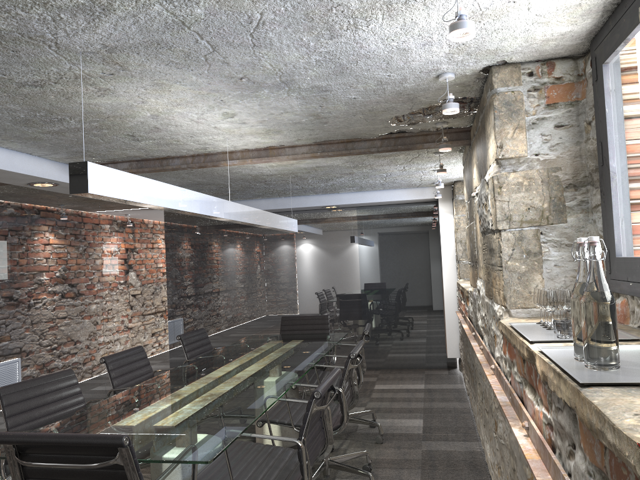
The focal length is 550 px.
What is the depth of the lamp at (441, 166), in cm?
432.1
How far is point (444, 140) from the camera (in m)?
3.332
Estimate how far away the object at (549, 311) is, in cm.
195.8
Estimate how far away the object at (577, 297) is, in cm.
135.8
